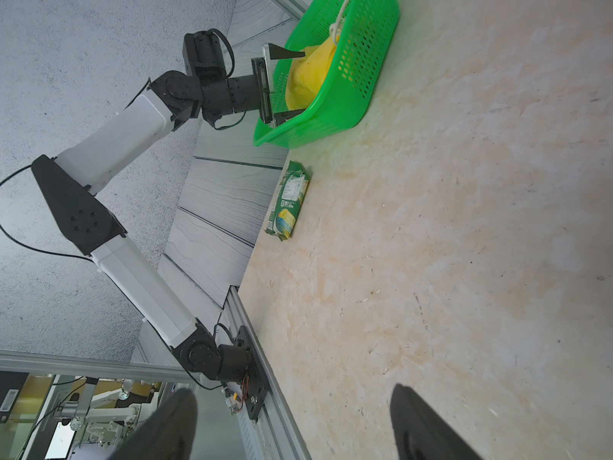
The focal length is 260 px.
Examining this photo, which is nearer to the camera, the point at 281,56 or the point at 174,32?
the point at 281,56

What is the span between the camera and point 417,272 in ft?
0.854

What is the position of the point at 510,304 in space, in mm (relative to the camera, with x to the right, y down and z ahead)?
(146, 50, 190)

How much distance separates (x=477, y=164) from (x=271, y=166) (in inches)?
22.22

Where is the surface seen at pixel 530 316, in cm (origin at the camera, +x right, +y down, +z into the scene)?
(15.0, 5.5, 17.9)

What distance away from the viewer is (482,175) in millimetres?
237

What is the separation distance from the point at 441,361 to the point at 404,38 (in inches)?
16.03

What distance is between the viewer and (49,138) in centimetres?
52.4

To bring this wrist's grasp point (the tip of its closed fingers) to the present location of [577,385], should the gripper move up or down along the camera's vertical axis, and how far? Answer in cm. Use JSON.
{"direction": "down", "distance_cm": 2.9}

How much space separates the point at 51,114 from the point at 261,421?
70.0 centimetres

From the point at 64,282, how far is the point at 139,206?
0.247 meters

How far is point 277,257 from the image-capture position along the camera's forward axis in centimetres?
54.8

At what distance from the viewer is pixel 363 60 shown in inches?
15.42

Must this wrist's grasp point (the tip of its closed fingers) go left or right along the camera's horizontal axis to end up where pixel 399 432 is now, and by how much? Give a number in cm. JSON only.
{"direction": "right", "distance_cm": 3.5}

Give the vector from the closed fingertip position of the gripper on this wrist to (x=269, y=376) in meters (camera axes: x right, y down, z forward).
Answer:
(-0.061, 0.184, 0.343)

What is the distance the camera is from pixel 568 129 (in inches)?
7.69

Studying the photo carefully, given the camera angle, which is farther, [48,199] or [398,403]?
[48,199]

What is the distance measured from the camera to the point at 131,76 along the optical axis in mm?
575

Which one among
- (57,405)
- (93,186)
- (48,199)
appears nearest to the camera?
(48,199)

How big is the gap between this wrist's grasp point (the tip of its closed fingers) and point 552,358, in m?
0.172

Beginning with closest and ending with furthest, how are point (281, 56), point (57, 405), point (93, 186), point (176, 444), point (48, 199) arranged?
point (176, 444)
point (48, 199)
point (93, 186)
point (281, 56)
point (57, 405)

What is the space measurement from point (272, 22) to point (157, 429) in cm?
83.7

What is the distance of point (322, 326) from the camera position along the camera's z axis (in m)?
0.360

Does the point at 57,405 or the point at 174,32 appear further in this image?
the point at 57,405

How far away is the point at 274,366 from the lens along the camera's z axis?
43.7cm

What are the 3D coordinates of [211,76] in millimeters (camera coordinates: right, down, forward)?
(-159, -236, 430)

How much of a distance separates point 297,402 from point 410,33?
0.515 m
